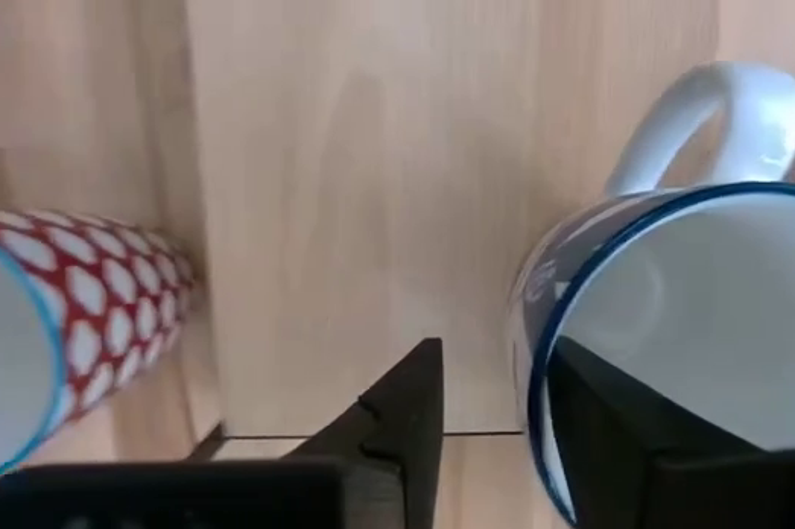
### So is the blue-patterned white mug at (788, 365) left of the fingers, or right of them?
right

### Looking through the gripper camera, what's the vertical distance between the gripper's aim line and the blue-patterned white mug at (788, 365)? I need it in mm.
down by 5

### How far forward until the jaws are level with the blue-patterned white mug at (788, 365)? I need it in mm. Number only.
6

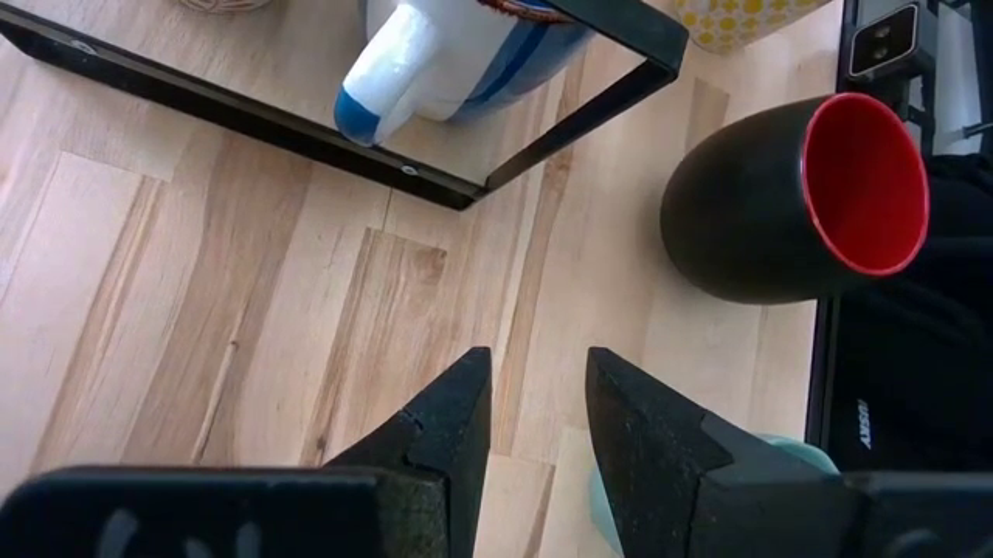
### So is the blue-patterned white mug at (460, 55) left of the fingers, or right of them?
left

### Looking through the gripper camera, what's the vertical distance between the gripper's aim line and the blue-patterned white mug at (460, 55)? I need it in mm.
up by 68

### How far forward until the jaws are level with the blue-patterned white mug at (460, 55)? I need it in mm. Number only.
63

